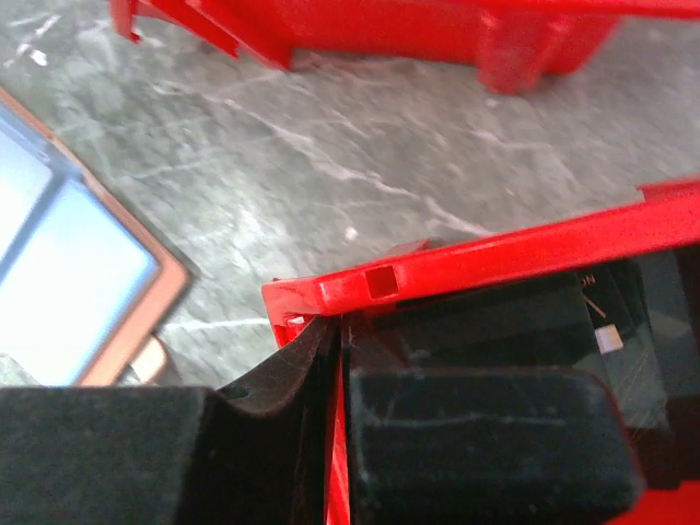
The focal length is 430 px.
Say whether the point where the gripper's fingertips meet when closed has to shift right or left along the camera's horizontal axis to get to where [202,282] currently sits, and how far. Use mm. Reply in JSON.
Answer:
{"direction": "left", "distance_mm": 70}

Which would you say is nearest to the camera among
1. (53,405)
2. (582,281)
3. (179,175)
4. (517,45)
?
(53,405)

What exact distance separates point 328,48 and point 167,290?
5.05 inches

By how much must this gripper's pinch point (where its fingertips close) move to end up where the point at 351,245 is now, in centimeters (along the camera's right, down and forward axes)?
(0.0, -2.3, 3.4)

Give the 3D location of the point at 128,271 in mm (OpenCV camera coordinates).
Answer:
(-106, 6, 198)

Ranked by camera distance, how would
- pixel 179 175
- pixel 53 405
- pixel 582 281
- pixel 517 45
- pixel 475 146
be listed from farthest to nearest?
pixel 179 175 > pixel 475 146 > pixel 582 281 > pixel 517 45 > pixel 53 405

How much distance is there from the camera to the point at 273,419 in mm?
45

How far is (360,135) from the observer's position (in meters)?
0.177

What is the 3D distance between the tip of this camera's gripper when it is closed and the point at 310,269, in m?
0.045

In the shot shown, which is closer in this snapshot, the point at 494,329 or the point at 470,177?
the point at 494,329

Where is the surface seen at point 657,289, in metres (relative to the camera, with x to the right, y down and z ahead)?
(0.100, 0.010, 0.142)

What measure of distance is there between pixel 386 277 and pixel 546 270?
36mm

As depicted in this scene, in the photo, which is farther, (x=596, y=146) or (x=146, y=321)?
(x=146, y=321)

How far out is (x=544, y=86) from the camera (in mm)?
159

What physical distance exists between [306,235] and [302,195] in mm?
18

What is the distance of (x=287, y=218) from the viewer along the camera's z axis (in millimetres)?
188

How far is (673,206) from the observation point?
0.088 meters

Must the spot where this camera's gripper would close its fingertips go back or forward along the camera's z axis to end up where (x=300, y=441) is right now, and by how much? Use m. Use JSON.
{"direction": "back", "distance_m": 0.088}

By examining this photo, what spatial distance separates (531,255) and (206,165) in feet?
0.499

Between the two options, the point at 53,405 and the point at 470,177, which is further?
the point at 470,177

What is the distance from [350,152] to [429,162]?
0.033 m

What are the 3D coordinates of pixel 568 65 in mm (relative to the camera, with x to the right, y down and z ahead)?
(72, -66, 146)

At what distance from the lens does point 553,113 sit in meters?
0.159

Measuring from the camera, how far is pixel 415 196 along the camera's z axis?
0.175 m

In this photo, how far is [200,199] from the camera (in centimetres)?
19.7

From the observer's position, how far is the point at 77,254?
203 millimetres

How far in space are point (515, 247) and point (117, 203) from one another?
0.612ft
